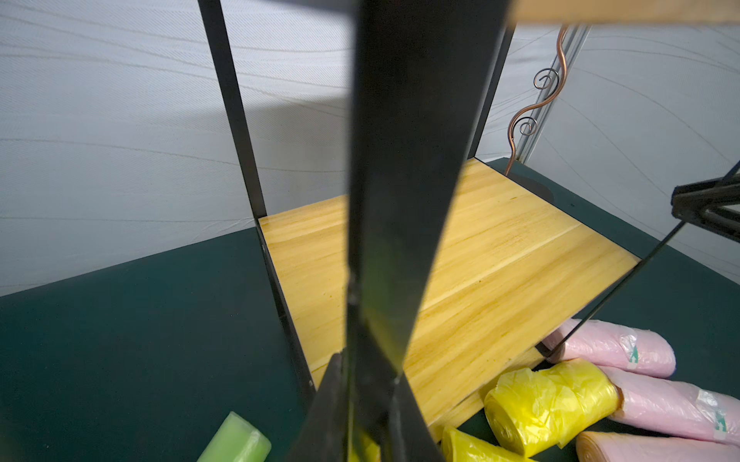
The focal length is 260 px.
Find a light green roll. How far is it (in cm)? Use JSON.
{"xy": [237, 443], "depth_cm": 22.6}
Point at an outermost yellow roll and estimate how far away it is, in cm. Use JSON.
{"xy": [545, 405], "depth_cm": 25.6}
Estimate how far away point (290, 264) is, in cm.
20.3
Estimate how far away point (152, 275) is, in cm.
39.8
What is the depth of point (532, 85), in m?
0.640
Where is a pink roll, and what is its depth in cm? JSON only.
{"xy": [607, 343], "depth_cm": 30.6}
